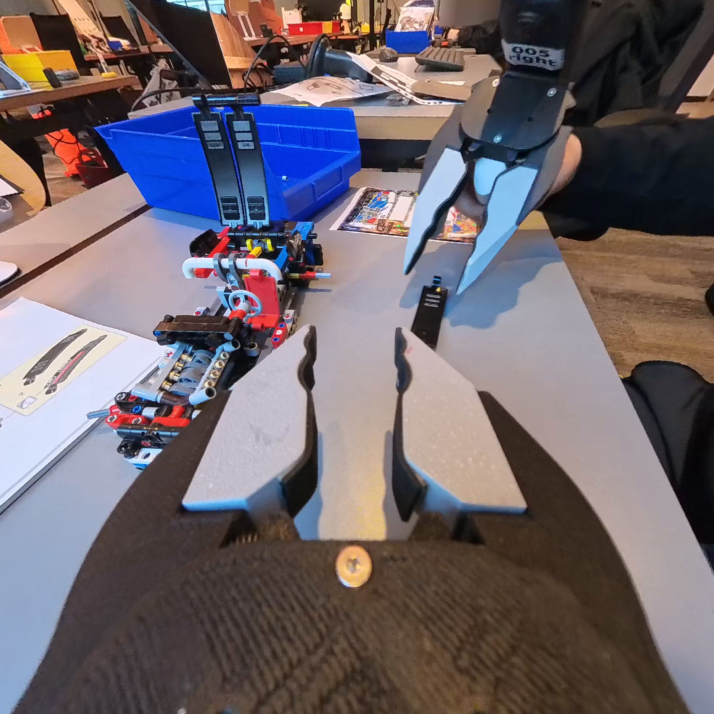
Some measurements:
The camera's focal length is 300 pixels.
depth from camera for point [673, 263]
152 cm
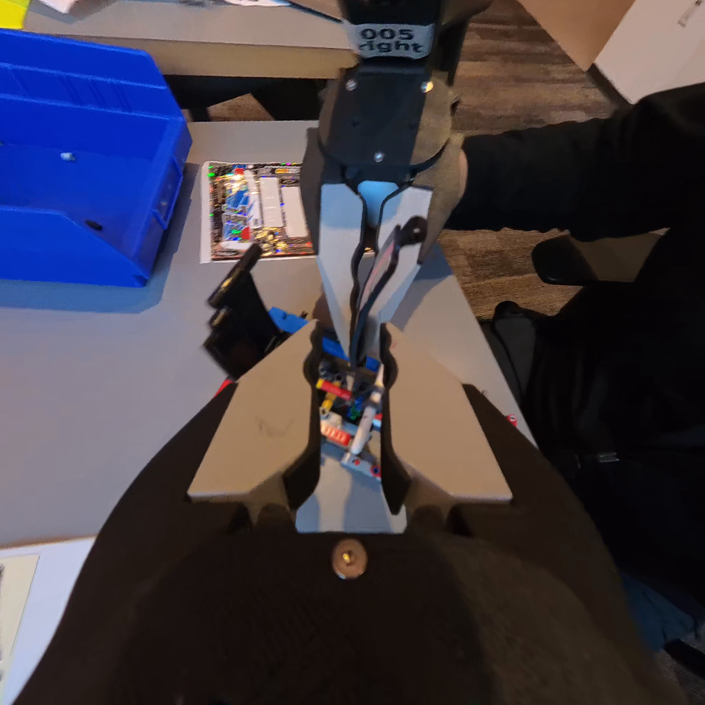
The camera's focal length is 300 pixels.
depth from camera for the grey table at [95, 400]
25 cm
